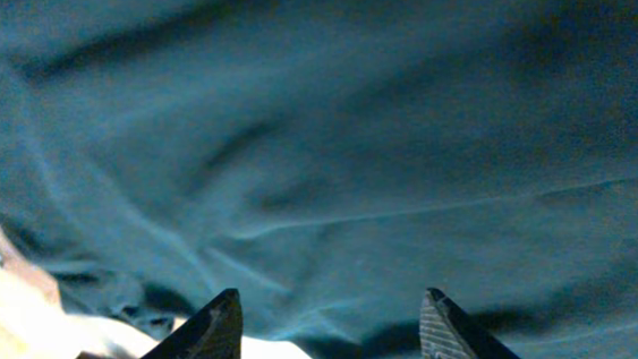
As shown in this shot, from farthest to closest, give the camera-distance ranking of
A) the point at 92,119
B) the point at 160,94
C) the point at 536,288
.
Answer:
the point at 92,119, the point at 160,94, the point at 536,288

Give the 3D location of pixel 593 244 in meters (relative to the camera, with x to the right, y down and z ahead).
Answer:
(0.116, 0.027, 0.150)

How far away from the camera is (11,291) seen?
646mm

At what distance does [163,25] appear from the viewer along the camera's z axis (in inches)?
6.80

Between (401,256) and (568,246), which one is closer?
(568,246)

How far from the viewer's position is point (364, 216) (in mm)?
196

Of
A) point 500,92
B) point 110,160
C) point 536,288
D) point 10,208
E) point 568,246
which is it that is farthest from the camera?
point 10,208

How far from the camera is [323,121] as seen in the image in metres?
0.169

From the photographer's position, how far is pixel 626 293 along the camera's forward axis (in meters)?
0.158

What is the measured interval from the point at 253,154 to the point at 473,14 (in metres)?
0.126

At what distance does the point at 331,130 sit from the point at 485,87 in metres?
0.068

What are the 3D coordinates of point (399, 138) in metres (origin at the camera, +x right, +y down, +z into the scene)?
(0.035, -0.018, 0.158)

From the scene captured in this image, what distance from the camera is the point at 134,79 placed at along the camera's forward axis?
0.203 m

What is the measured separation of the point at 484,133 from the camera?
0.141m

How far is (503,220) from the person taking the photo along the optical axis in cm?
16.1

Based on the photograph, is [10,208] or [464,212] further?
[10,208]

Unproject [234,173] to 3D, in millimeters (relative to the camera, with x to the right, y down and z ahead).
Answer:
(-49, -3, 217)

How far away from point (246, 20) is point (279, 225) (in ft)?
0.399

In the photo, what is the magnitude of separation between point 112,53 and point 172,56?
0.042 m

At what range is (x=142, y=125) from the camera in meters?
0.224

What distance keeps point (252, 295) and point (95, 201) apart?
6.01 inches

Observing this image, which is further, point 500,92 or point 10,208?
point 10,208

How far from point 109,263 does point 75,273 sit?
5.4 centimetres
